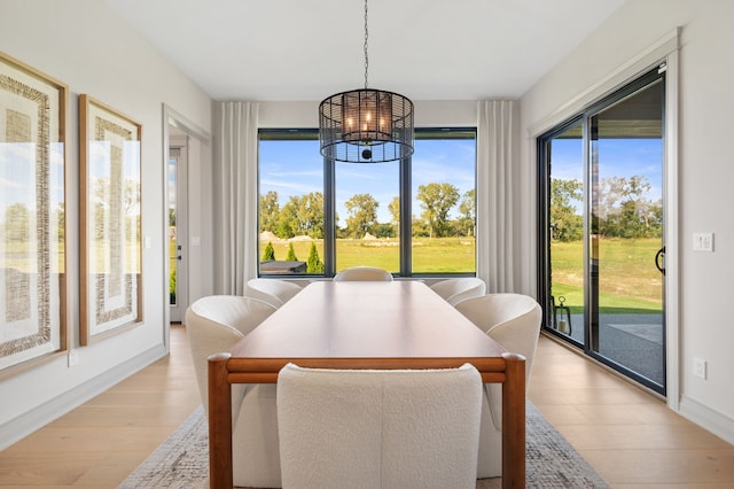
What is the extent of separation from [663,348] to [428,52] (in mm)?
3016

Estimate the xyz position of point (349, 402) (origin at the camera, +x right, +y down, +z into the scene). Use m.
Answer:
(-0.04, 0.34, 0.88)

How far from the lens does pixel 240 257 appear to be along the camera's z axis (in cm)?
492

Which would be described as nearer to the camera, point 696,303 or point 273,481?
point 273,481

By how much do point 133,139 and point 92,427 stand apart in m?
2.18

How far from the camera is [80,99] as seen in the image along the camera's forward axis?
2715 millimetres

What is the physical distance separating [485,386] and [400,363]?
675 mm

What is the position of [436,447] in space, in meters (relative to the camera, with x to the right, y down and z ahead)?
(0.16, 0.46, 0.92)

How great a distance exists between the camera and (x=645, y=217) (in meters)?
2.95

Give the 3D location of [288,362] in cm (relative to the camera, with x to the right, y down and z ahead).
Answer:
(-23, 34, 118)

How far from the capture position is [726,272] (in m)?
2.18

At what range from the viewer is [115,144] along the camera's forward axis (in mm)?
3090

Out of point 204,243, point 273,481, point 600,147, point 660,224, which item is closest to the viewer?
point 273,481

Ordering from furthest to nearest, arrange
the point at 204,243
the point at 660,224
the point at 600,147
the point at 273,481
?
the point at 204,243 → the point at 600,147 → the point at 660,224 → the point at 273,481

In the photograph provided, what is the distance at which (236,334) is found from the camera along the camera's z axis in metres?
1.55

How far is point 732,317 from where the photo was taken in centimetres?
216

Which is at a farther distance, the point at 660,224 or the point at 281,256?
the point at 281,256

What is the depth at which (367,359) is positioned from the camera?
121cm

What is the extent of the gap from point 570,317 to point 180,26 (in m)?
4.40

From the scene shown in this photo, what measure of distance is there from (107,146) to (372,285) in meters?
2.22

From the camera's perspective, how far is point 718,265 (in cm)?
223

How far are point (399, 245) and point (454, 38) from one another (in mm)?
2523

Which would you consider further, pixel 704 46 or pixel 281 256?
pixel 281 256
